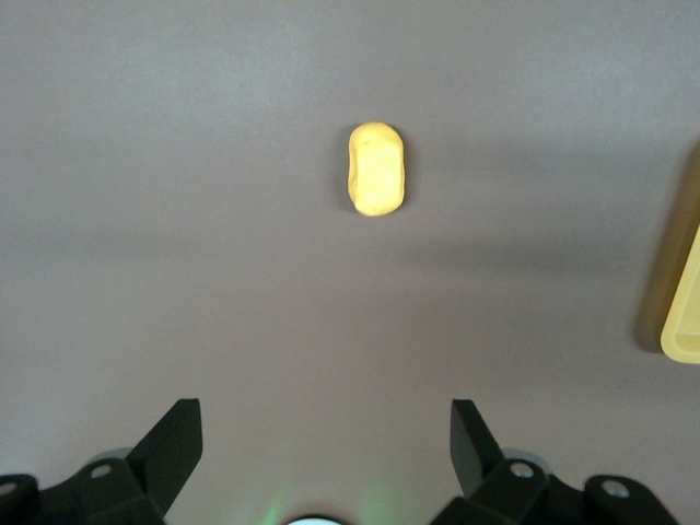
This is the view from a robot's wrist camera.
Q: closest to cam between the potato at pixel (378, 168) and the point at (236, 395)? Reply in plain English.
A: Of the potato at pixel (378, 168) and the point at (236, 395), the one in front from the camera's view is the potato at pixel (378, 168).
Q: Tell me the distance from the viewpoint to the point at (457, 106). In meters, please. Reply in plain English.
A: The point at (457, 106) is at a depth of 0.430 m.
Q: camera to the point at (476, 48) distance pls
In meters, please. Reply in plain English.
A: The camera sees the point at (476, 48) at a depth of 0.410 m.
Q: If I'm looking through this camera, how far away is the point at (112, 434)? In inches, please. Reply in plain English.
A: The point at (112, 434) appears at a camera distance of 24.2 in.
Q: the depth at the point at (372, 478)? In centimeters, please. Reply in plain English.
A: The point at (372, 478) is at a depth of 60.1 cm.
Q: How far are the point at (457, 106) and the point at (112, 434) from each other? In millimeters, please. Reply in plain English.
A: A straight line from the point at (457, 106) to the point at (112, 434) would be 641 mm long.
